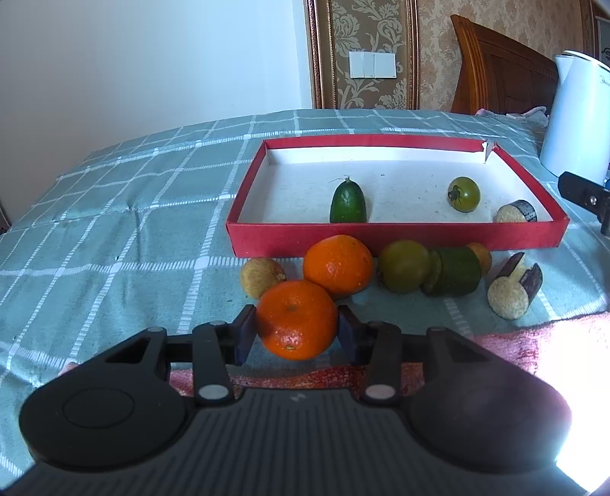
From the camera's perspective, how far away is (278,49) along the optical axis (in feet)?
2.39

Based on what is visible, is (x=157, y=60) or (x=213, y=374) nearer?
(x=213, y=374)

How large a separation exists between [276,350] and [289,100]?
2.821 ft

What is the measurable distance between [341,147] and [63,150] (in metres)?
0.92

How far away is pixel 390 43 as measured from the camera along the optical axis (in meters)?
0.72

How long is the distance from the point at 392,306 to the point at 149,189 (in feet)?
1.10

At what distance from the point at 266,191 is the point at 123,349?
242 millimetres

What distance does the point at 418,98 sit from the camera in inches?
34.45

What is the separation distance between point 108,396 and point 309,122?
0.54 meters

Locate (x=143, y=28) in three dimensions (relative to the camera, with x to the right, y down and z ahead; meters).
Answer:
(-0.451, -0.626, 0.563)

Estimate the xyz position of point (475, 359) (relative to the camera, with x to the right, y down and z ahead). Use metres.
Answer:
(0.057, 0.038, 0.072)

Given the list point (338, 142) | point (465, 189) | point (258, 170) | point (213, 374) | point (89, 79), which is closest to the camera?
point (213, 374)

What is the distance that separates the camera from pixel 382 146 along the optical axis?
0.34 meters

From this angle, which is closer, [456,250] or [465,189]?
[456,250]

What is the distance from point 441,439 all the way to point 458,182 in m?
0.25

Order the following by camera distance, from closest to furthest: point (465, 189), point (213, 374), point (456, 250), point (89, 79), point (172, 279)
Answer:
point (213, 374) → point (456, 250) → point (172, 279) → point (465, 189) → point (89, 79)

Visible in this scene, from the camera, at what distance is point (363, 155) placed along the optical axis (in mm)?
342

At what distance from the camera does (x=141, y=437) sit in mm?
40

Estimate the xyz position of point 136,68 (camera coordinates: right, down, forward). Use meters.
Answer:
(-0.482, -0.517, 0.634)

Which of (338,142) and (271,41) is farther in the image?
(271,41)

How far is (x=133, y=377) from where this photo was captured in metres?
0.06

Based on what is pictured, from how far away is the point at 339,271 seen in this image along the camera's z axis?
162mm

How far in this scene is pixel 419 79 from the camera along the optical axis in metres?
0.84
